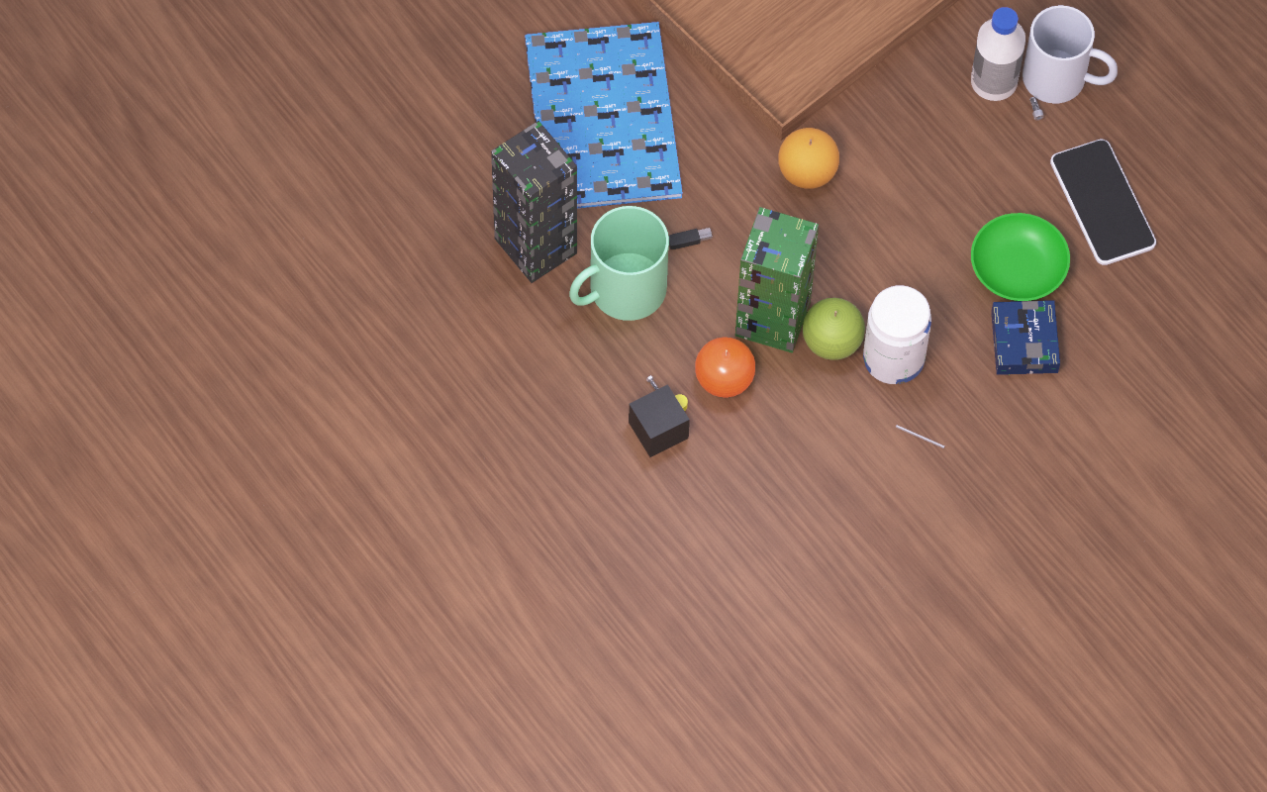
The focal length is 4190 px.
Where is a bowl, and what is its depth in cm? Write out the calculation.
Pixel: (1020, 256)
Edges: (971, 256), (1069, 256)
Size in pixels = 1069 − 971 = 98 px
Real size ≈ 11.5 cm
Depth = focal length × real size ÷ size in pixels = 4190 × 11.5 ÷ 98 = 491.7 cm
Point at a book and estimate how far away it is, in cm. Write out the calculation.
Pixel: (608, 110)
Edges: (542, 124), (669, 108)
Size in pixels = √((669 − 542)² + (124 − 108)²) = 128 px
Real size ≈ 15.3 cm
Depth = focal length × real size ÷ size in pixels = 4190 × 15.3 ÷ 128 = 500.8 cm
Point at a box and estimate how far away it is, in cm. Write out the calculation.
Pixel: (1025, 338)
Edges: (1023, 301), (1027, 373)
Size in pixels = √((1027 − 1023)² + (373 − 301)²) = 72 px
Real size ≈ 8.8 cm
Depth = focal length × real size ÷ size in pixels = 4190 × 8.8 ÷ 72 = 512.1 cm
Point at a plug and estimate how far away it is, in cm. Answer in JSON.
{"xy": [689, 238], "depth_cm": 493.2}
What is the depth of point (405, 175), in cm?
497.8
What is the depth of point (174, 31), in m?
5.061
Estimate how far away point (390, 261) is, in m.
4.927
